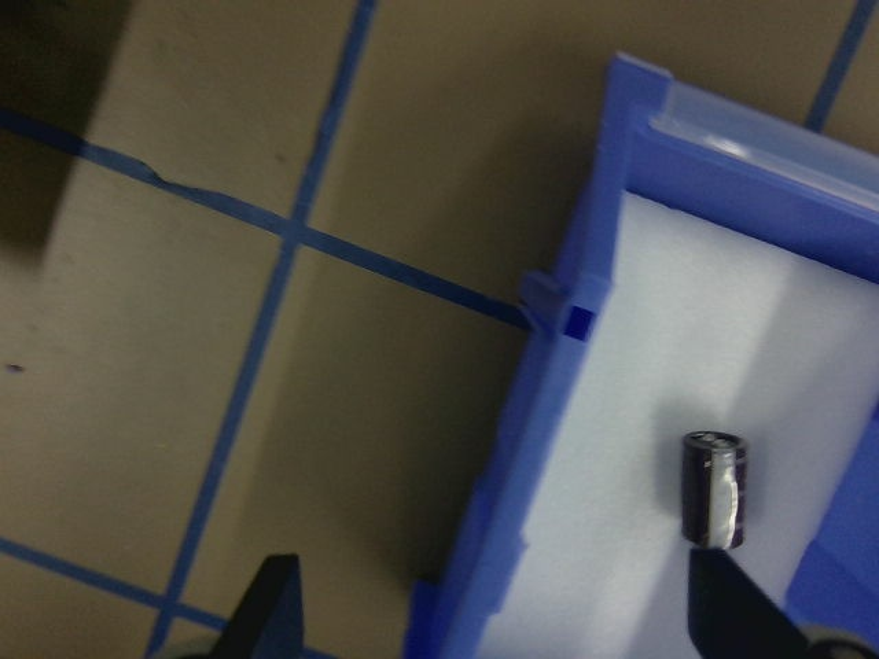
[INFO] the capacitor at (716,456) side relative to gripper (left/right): Right
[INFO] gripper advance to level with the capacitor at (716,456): 16.7 centimetres
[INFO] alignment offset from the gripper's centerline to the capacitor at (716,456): Right by 12.9 centimetres, down by 2.3 centimetres
